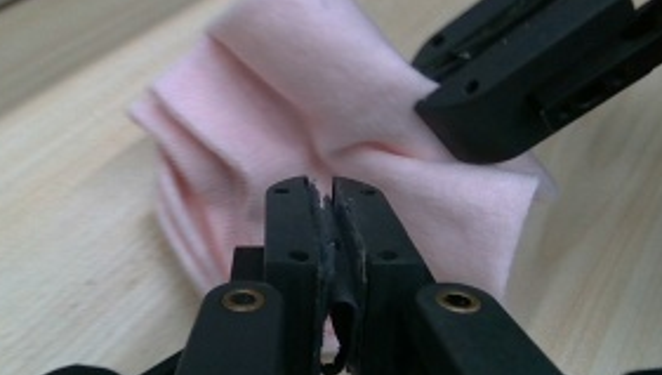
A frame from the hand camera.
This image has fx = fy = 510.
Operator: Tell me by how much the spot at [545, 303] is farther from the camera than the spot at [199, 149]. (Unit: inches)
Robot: ~1.7 inches
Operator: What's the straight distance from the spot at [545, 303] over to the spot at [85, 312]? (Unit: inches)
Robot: ~4.8 inches
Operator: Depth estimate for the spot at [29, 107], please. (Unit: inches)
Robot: ~5.8 inches
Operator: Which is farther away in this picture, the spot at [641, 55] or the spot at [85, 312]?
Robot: the spot at [85, 312]
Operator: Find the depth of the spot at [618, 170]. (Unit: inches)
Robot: ~7.4 inches
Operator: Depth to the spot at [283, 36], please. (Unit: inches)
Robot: ~3.7 inches
